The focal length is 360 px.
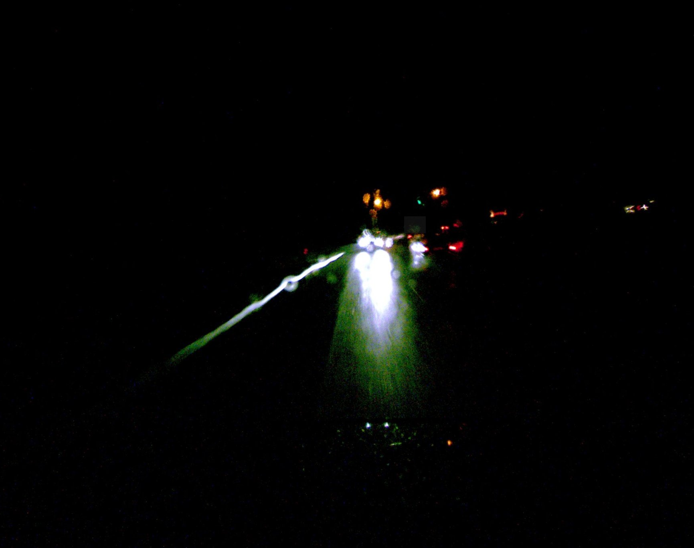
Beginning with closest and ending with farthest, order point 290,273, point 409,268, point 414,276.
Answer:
1. point 414,276
2. point 290,273
3. point 409,268

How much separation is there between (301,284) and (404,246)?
73.8 ft

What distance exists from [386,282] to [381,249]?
1950 centimetres

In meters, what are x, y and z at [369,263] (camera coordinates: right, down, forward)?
(1.15, -0.54, 18.78)

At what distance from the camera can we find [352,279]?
1278 centimetres

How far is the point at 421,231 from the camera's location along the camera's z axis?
43.9 m

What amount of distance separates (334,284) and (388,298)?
352cm

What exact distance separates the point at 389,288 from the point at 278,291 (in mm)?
3129

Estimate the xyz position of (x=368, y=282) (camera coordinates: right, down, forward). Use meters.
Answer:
(0.69, 0.28, 11.86)

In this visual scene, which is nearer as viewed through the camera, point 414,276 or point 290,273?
point 414,276

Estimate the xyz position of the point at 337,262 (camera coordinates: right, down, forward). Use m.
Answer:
(-0.53, -0.67, 21.21)

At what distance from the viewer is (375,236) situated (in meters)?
33.0

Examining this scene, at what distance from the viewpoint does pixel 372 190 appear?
7805 centimetres

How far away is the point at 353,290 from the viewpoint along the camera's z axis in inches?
424

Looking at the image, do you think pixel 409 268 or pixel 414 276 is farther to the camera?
pixel 409 268

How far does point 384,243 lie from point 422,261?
1534 cm

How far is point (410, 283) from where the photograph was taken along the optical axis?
439 inches

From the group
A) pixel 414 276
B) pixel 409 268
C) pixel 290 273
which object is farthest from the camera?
pixel 409 268

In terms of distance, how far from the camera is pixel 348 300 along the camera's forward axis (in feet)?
30.7

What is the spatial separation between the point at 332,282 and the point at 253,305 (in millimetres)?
4835

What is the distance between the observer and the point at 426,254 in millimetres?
16443

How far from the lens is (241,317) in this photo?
7268mm
